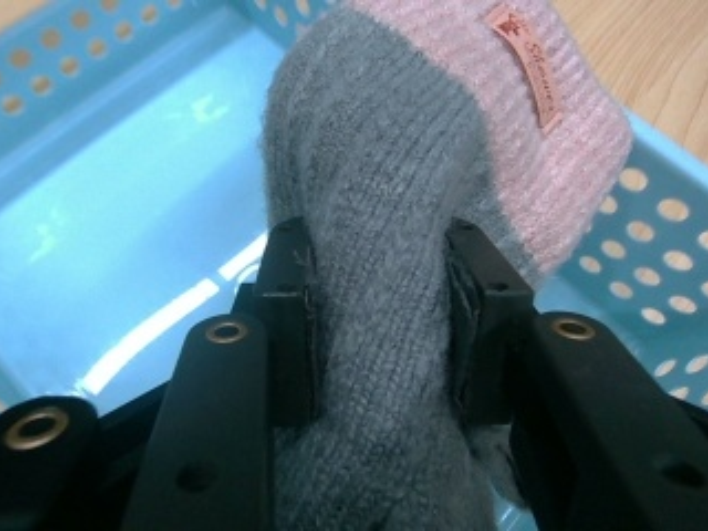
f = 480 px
(1) Which one is deeper in the image, the surface at (178, 284) or the grey-and-pink sock located at (448, 167)?
Solution: The surface at (178, 284)
(2) Work out how much farther the surface at (49, 80) lies from the camera than the surface at (262, 392) does. Answer in cm.
Solution: 14.5 cm
(3) Compare the depth of the surface at (14, 299) and the surface at (448, 297); which is closer to the camera?
Solution: The surface at (448, 297)
(4) What's the spatial distance between the grey-and-pink sock located at (448, 167) and the surface at (49, 80) in cm?
Solution: 20.0 cm
